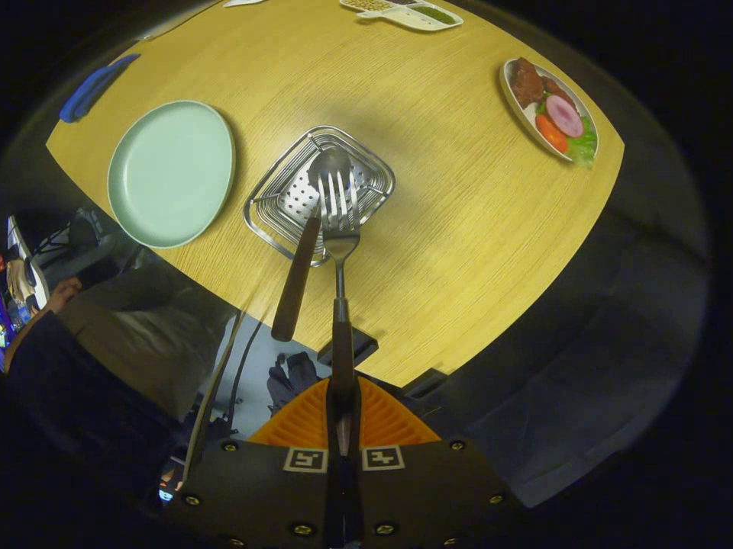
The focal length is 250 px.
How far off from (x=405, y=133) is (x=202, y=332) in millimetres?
516

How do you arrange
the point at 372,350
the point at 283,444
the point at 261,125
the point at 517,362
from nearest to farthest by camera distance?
the point at 283,444
the point at 261,125
the point at 372,350
the point at 517,362

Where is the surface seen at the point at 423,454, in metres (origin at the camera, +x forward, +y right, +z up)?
(0.059, 0.020, -0.066)

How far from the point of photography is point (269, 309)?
309 mm

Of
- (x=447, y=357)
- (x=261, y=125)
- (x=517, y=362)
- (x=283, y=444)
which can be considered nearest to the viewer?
(x=283, y=444)

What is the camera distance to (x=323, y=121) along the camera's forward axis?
0.214m

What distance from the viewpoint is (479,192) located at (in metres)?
0.256

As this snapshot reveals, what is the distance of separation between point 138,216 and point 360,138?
30.8 centimetres

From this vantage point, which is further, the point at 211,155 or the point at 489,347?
the point at 489,347

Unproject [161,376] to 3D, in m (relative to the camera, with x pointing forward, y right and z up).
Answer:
(0.250, -0.304, -0.174)

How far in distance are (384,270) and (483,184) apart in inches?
6.61

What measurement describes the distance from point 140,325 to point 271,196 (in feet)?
1.072

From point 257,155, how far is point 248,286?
0.183 meters

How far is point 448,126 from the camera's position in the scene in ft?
0.728

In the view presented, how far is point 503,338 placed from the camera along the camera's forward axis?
0.386m

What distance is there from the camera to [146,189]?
21.2 centimetres

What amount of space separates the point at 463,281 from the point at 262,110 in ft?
1.100

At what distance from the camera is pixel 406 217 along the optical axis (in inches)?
10.46

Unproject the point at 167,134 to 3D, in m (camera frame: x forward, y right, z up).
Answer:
(0.183, -0.237, 0.205)

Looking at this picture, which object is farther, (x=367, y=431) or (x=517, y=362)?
(x=517, y=362)

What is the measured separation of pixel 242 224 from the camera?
0.257 m

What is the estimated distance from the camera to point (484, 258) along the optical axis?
29.2 centimetres

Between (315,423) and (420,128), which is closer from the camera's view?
(315,423)
